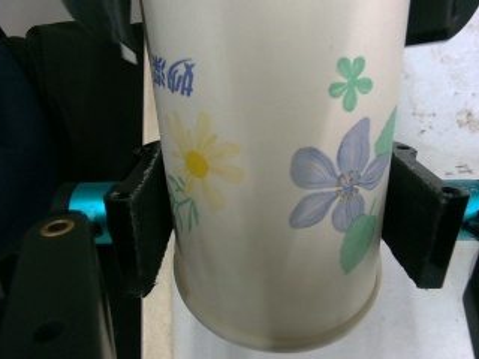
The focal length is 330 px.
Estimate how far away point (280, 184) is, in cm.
7.2
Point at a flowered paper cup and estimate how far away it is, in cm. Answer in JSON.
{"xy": [277, 71], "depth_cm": 6.2}
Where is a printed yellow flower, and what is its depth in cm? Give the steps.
Pixel: (204, 154)
Edge pixels: (200, 115), (214, 208)
Size in the image = √((214 - 200)² + (208 - 115)²) = 94 px
Real size ≈ 2.2 cm
Distance from the camera = focal length × real size / size in the image = 330 × 2.2 / 94 = 7.7 cm
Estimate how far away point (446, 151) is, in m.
0.184
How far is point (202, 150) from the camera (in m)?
0.072
